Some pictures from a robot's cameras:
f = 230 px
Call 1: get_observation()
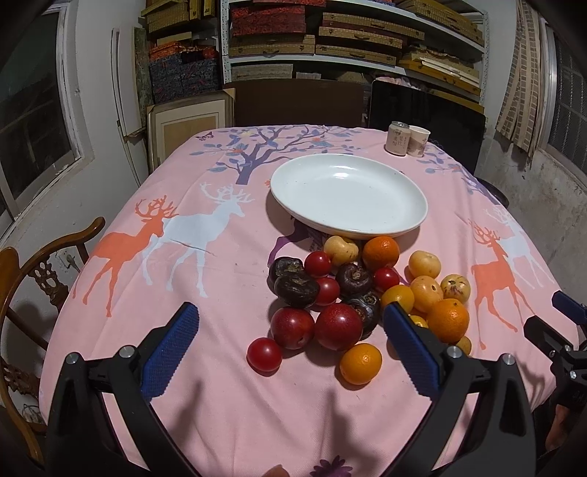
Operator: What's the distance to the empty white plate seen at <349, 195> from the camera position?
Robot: 371 millimetres
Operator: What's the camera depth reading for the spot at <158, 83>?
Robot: 1135 millimetres
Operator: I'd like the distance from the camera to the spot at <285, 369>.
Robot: 176 millimetres
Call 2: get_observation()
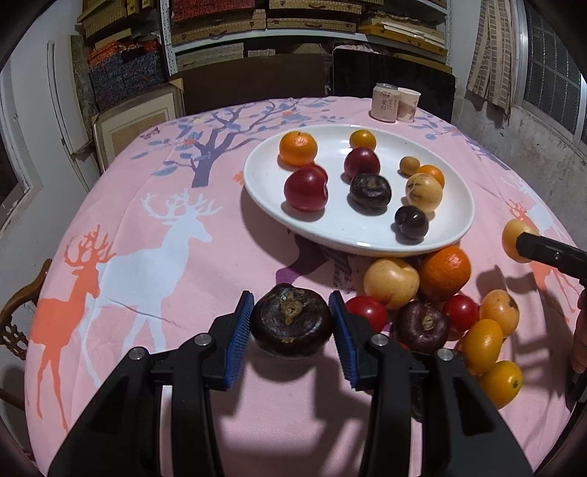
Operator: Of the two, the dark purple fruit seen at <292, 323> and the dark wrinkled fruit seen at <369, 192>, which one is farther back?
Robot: the dark wrinkled fruit
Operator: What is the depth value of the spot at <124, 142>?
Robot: 986 millimetres
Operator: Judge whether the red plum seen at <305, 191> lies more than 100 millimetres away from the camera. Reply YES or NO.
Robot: YES
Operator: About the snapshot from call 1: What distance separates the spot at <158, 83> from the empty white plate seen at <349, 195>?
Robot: 1705 millimetres
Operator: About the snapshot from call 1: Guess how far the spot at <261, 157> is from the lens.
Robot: 495 millimetres
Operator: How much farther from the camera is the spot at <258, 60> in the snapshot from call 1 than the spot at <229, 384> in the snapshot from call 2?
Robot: 1000 millimetres
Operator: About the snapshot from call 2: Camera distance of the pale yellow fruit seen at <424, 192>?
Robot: 181 millimetres
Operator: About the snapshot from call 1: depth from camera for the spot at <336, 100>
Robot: 1209 millimetres
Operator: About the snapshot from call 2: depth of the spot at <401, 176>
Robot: 255 millimetres
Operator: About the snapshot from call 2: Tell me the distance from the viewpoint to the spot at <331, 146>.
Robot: 302 millimetres
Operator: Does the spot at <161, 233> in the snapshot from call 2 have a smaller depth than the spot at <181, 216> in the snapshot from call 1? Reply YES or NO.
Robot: YES
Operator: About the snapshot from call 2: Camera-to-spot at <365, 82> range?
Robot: 1033 millimetres
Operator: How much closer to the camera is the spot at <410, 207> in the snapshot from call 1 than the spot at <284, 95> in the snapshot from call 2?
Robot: 775 millimetres
